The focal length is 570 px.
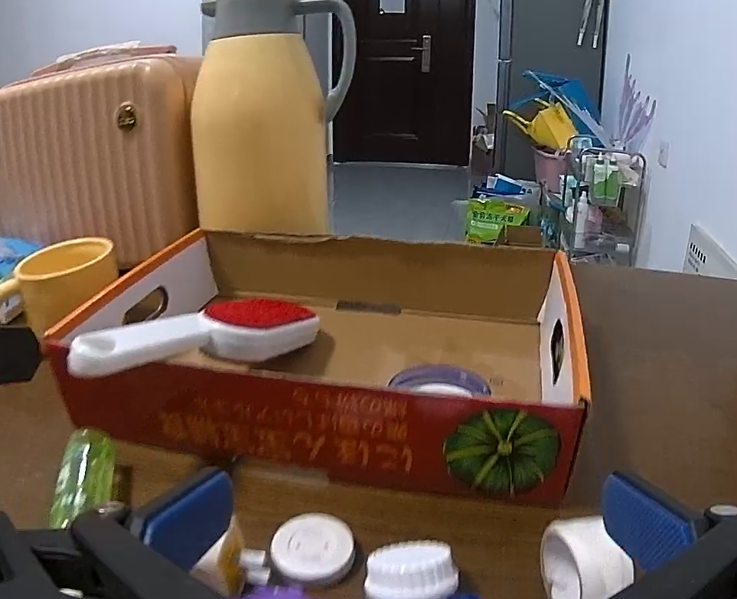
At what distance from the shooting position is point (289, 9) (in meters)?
0.502

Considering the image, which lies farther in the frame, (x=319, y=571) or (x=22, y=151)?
(x=22, y=151)

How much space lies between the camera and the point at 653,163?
1761mm

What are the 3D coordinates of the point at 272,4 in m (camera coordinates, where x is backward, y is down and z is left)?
(-0.490, -0.282, 0.096)

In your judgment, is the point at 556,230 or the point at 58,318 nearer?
the point at 58,318

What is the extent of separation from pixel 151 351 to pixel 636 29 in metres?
2.356

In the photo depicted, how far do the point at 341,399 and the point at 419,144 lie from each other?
14.641ft

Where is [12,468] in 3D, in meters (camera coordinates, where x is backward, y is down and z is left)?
(-0.312, 0.106, 0.239)

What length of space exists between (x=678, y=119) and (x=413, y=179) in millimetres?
2833

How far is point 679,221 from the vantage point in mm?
1495

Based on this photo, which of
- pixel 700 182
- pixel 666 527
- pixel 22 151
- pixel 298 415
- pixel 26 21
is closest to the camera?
pixel 666 527

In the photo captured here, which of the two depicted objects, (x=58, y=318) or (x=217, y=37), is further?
(x=217, y=37)

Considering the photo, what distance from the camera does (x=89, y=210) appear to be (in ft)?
1.862

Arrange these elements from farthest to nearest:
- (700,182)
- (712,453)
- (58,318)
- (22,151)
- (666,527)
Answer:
(700,182), (22,151), (58,318), (712,453), (666,527)

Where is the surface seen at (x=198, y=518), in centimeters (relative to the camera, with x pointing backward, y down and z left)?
(-11.7, 4.8, 3.9)

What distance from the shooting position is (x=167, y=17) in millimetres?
2504

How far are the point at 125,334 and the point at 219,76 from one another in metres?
0.319

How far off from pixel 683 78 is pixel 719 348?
140.3 cm

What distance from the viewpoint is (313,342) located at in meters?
0.456

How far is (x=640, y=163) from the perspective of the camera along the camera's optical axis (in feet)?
6.009

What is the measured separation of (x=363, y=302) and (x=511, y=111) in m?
2.520

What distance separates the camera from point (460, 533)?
0.270 meters

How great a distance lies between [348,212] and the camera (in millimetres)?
3554
